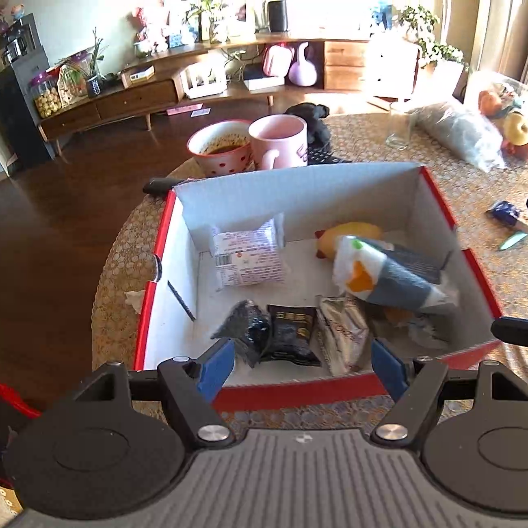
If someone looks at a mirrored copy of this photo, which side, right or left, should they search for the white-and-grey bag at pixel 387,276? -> Left
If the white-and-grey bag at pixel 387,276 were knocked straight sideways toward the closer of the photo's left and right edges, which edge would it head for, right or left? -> Right
